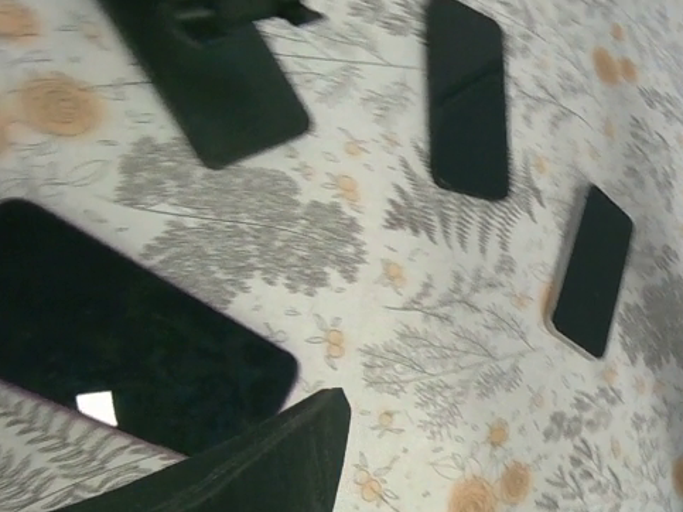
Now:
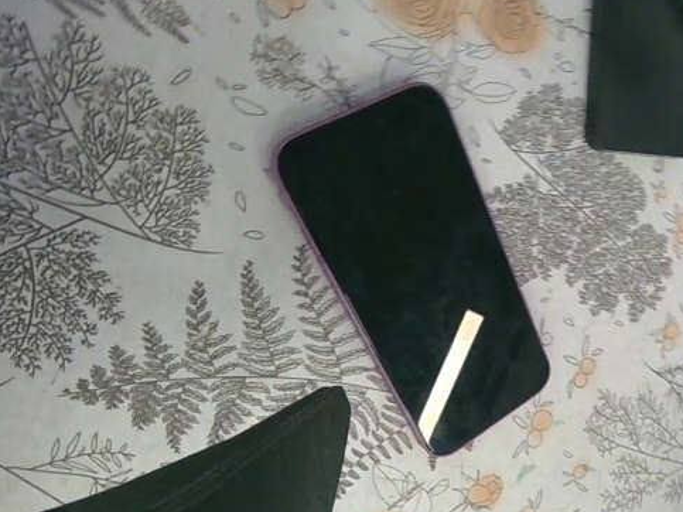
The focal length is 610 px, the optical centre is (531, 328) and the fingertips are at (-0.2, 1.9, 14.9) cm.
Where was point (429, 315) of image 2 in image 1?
[149, 375]
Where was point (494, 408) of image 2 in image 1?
[264, 412]
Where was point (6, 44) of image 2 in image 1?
out of view
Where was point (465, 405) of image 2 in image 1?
[236, 424]
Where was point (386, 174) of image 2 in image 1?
[24, 288]
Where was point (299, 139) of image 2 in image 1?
out of view
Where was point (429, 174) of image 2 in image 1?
[66, 268]
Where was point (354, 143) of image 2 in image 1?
out of view
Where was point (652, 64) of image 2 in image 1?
[223, 77]
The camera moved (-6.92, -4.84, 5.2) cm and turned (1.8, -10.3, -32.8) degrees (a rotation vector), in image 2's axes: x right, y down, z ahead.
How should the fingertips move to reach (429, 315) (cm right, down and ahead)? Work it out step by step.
Match in image 1: (149, 375)
Lens distortion: small
Corrected for the turn = (149, 375) rotated by (-1.8, 10.3, 32.8) degrees = (310, 222)
Parallax in x = 310 − 429 = -119 px
Pixels from centre = 310 − 531 = -221 px
Depth = (focal length × move right − pixels from centre × move ahead) ÷ parallax = (610 × (-6.92) − (-221) × 5.2) ÷ (-119) = (-4221.2 − (-1149.2)) ÷ (-119) = -3072 ÷ (-119) = 25.8 cm
Right of the camera = (x − centre x) × depth ÷ focal length = (429 − 531) × 25.8 ÷ 610 = -4.3 cm
Down from the camera = (y − centre y) × depth ÷ focal length = (315 − 328) × 25.8 ÷ 610 = -0.5 cm
Offset = (right, down, depth) − fingertips = (-4.3, -0.5, 25.8) − (-0.2, 1.9, 14.9) = (-4.1, -2.4, 10.9) cm
Is that point where the fingertips would close? no
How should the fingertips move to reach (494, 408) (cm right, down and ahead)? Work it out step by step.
Match in image 1: (264, 412)
Lens distortion: small
Corrected for the turn = (264, 412) rotated by (-1.8, 10.3, 32.8) degrees = (373, 305)
Parallax in x = 373 − 494 = -121 px
Pixels from centre = 373 − 531 = -158 px
Depth = (focal length × move right − pixels from centre × move ahead) ÷ parallax = (610 × (-6.92) − (-158) × 5.2) ÷ (-121) = (-4221.2 − (-821.6)) ÷ (-121) = -3399.6 ÷ (-121) = 28.1 cm
Right of the camera = (x − centre x) × depth ÷ focal length = (494 − 531) × 28.1 ÷ 610 = -1.7 cm
Down from the camera = (y − centre y) × depth ÷ focal length = (408 − 328) × 28.1 ÷ 610 = 3.7 cm
Offset = (right, down, depth) − fingertips = (-1.7, 3.7, 28.1) − (-0.2, 1.9, 14.9) = (-1.5, 1.8, 13.2) cm
Is that point where the fingertips would close? no
